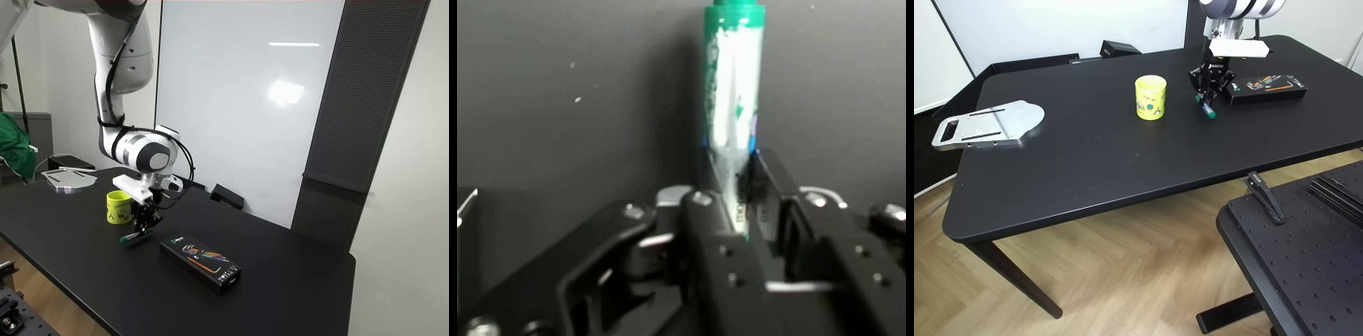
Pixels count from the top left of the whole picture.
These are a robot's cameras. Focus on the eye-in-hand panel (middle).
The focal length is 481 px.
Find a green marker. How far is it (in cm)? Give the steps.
Position in the image: (733, 77)
Edge pixels: (702, 110), (757, 113)
Size in pixels = √((757 − 702)² + (113 − 110)²) = 55 px
Actual size ≈ 1.8 cm
Distance = focal length × actual size ÷ size in pixels = 481 × 1.8 ÷ 55 = 15.7 cm
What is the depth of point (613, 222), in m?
0.116
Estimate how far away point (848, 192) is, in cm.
20.7
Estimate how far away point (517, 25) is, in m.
0.175
